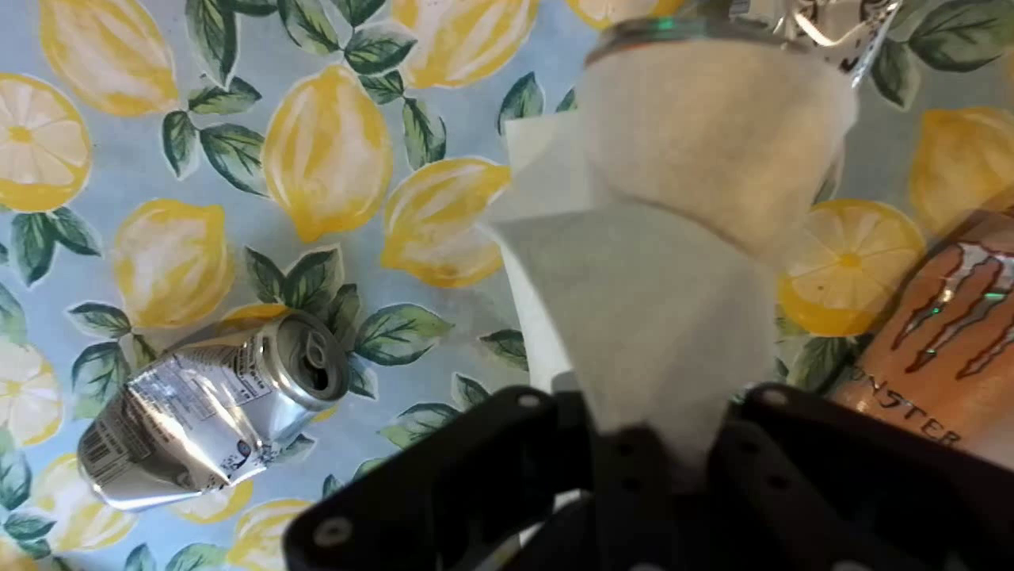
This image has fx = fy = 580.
Looking at the picture, what's the actual width of the silver can near column 219, row 409 in millimetres?
Answer:
For the silver can near column 219, row 409, the width is 86 mm.
longest dimension the silver can near column 219, row 409
(in millimetres)
Answer:
The estimate for the length of the silver can near column 219, row 409 is 151 mm.
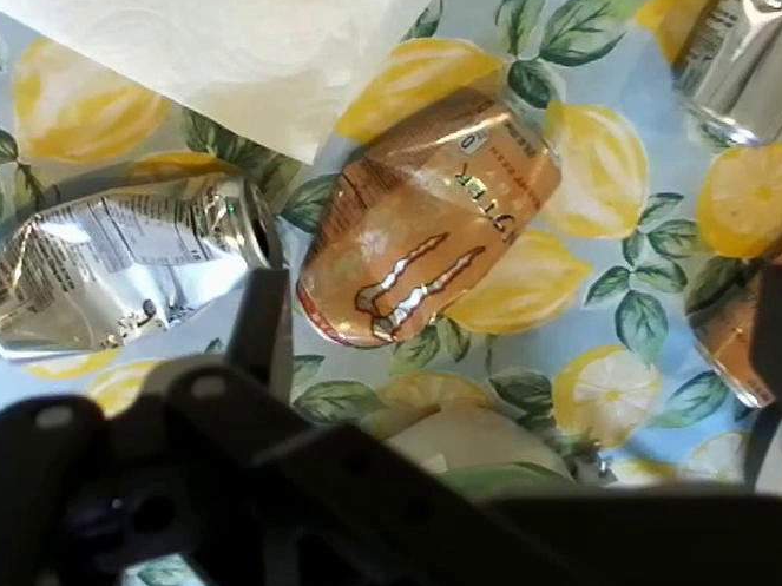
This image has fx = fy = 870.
Looking at the picture, what's the actual width of the dented brown can in millimetres?
Answer:
For the dented brown can, the width is 89 mm.
longest dimension the dented brown can
(in millimetres)
Answer:
The estimate for the length of the dented brown can is 143 mm.
